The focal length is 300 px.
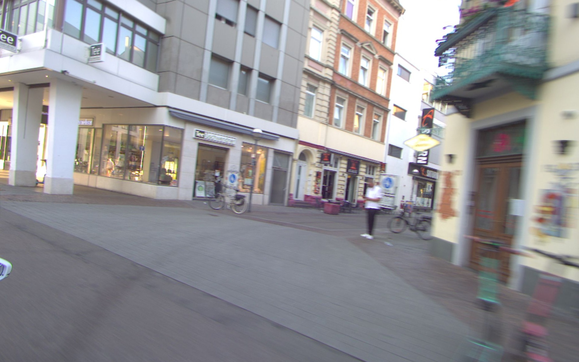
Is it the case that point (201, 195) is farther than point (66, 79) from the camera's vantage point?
Yes

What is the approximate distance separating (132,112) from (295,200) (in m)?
10.7

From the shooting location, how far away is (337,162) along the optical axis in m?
22.3

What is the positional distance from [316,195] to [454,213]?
13425 mm

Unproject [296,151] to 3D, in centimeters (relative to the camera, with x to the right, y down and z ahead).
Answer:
(36, -235, 1918)

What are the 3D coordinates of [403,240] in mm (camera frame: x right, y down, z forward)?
(3760, 1658, 9891)

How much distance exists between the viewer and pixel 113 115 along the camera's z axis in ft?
50.4

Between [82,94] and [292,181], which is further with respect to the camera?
[292,181]

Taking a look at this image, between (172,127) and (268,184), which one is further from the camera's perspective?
(268,184)

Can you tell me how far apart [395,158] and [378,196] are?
19167mm

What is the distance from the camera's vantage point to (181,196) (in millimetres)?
14316

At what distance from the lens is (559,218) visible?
4.72m

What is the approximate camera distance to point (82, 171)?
17328mm

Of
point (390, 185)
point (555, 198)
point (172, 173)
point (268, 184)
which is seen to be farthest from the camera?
point (172, 173)

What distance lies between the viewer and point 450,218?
7358 millimetres

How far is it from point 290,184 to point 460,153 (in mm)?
12548

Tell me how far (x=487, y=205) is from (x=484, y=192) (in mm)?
309

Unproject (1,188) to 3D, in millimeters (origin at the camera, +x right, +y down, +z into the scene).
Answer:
(-11381, -8, 11722)

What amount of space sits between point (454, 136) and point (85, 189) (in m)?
16.3

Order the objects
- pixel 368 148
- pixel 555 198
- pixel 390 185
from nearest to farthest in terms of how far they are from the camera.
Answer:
pixel 555 198 → pixel 390 185 → pixel 368 148

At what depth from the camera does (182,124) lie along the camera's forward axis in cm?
1413

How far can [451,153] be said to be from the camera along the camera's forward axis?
755 centimetres

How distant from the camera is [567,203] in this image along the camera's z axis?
461 centimetres
